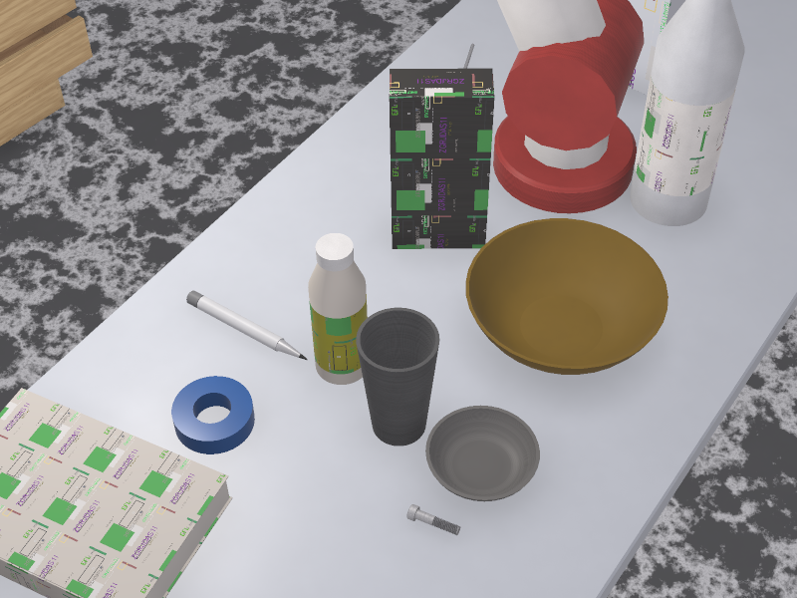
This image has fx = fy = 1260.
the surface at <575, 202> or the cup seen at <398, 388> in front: The cup seen at <398, 388>
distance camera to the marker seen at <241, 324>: 1128 millimeters
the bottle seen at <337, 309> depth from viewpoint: 1022 millimeters
